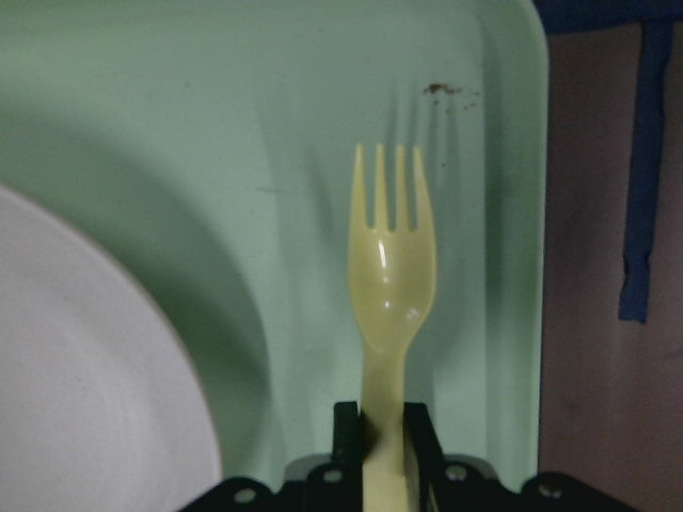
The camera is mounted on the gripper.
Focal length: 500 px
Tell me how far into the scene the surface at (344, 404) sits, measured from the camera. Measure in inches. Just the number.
6.2
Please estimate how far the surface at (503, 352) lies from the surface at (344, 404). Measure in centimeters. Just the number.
6.1
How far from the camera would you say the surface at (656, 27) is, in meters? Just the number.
0.150
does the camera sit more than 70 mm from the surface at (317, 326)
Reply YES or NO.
YES.
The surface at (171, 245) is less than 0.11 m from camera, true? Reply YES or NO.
NO.
